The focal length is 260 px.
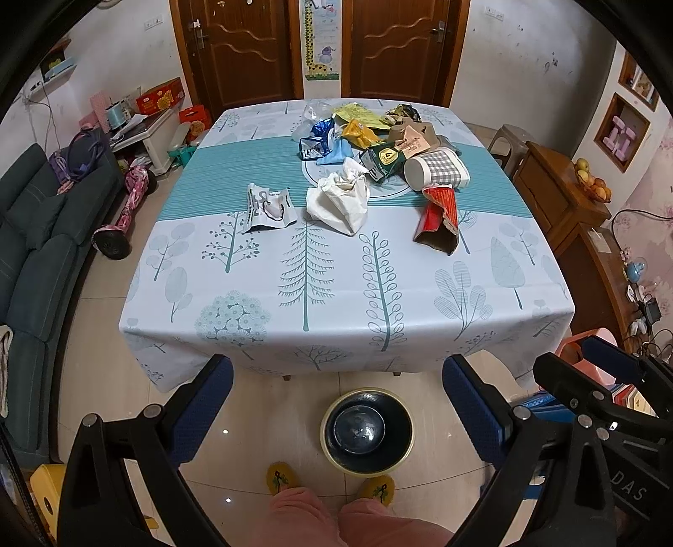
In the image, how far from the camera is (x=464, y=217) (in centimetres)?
39.0

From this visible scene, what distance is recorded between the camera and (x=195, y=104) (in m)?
1.488

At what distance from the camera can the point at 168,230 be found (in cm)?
37.4

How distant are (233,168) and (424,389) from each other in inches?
35.99

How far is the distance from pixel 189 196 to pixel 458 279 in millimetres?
485

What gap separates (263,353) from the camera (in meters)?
0.331

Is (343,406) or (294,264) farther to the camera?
(343,406)

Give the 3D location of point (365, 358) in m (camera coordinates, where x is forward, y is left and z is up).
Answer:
(0.373, -0.044, -0.110)

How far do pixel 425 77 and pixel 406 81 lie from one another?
0.598ft

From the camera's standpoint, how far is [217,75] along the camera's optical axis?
4.770ft

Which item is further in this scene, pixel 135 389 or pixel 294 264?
pixel 135 389

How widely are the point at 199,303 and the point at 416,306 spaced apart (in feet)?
0.909

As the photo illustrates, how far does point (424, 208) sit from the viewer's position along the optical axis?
1.304 feet

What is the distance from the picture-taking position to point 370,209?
392 mm

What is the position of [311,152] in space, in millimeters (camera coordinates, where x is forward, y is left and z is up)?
(464, 48, 261)

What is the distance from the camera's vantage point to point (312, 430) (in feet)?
2.583

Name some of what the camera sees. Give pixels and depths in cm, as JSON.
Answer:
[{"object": "tabletop", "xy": [337, 295], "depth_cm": 31.4}]

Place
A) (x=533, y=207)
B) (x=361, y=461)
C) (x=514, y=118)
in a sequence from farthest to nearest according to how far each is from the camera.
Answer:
(x=514, y=118) → (x=533, y=207) → (x=361, y=461)
